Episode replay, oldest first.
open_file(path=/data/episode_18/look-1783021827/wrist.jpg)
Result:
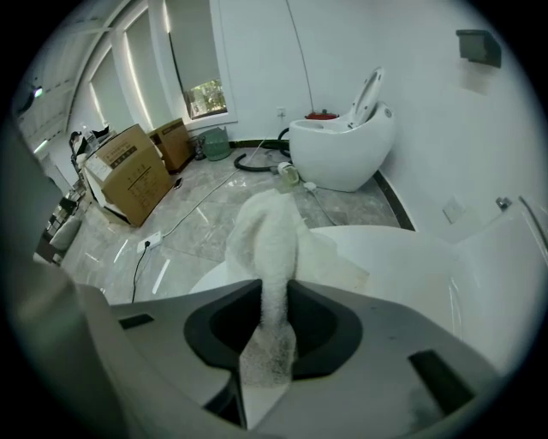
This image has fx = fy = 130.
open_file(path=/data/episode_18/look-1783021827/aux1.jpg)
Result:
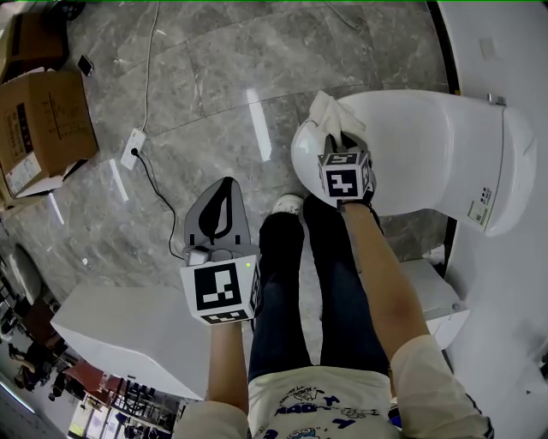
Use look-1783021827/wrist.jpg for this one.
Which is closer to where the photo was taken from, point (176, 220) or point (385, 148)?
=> point (385, 148)
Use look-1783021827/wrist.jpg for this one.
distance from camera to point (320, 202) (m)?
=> 0.855 m
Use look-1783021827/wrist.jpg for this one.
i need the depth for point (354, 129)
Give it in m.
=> 0.545 m
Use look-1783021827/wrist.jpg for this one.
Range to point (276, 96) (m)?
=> 1.108 m
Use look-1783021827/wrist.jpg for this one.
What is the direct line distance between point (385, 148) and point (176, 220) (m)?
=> 1.454 m
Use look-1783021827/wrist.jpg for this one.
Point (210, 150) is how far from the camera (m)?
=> 1.309 m
